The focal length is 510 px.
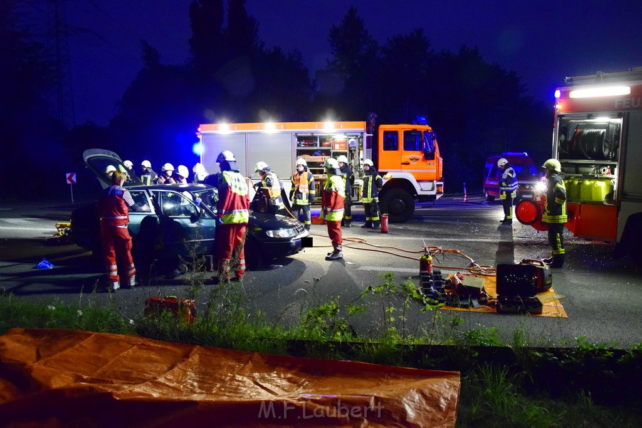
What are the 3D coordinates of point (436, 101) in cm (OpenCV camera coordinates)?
(860, -839, 3791)

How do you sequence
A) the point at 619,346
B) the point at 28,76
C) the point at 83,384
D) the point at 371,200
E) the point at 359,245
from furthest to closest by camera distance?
the point at 28,76 > the point at 371,200 > the point at 359,245 > the point at 619,346 > the point at 83,384

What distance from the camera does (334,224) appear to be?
835 centimetres

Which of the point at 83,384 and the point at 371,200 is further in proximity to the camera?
the point at 371,200

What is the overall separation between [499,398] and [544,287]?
11.0 feet

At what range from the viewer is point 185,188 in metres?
7.62

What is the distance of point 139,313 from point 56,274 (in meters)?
3.51

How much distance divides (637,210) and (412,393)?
5.98 metres

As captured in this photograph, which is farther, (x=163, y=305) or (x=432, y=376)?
(x=163, y=305)

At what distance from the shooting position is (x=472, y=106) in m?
38.7

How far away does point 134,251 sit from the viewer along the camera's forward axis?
738 cm

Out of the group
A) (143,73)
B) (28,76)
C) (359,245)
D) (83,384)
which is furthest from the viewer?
(143,73)

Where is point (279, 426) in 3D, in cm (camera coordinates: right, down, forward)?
(-24, 125, 297)

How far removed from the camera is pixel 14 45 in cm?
3158

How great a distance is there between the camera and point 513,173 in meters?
12.5

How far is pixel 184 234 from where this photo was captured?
7.24 meters

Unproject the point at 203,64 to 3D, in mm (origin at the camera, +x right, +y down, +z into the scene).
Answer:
(-9127, -11634, 39375)

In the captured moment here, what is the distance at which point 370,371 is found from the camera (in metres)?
3.67

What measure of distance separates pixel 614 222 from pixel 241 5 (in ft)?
125

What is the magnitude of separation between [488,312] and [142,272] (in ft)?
16.5

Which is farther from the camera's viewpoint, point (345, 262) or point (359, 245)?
point (359, 245)

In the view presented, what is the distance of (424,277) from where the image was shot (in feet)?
21.5

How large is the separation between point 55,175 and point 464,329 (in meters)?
30.9
